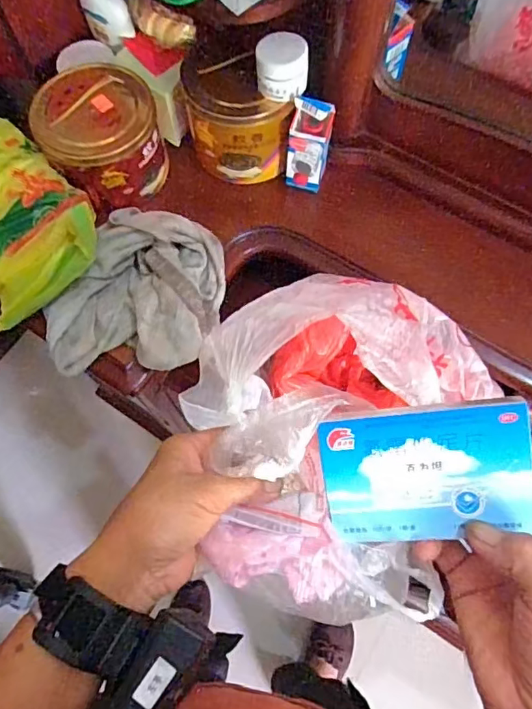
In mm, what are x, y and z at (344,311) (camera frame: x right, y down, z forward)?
(68, -37, 444)

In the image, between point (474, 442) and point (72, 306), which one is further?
point (72, 306)

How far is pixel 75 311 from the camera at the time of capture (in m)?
0.575

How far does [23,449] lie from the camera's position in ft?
4.345

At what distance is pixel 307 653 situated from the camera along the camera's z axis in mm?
1100

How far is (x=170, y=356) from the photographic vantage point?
0.549m

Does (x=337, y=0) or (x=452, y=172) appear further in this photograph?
(x=452, y=172)

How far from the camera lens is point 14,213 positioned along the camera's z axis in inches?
20.90

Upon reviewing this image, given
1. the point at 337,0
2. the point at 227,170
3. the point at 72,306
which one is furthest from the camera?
the point at 227,170

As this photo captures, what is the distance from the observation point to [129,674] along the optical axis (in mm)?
279

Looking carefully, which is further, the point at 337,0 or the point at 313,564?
the point at 337,0

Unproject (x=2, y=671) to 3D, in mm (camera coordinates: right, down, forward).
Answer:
(-136, 164, 265)

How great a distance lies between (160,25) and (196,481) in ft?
1.789

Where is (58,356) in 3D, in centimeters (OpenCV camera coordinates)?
(-22.8, 0.2, 56.3)

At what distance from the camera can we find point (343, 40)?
534mm

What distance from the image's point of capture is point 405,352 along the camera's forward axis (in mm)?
467

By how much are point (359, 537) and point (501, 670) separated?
101 millimetres

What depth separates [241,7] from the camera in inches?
19.38

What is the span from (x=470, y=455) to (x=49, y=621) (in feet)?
0.826

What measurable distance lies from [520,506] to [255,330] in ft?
0.809

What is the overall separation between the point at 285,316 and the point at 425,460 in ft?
0.630

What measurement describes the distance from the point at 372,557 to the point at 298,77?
1.559 feet

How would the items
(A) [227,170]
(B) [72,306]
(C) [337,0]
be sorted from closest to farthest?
(C) [337,0], (B) [72,306], (A) [227,170]
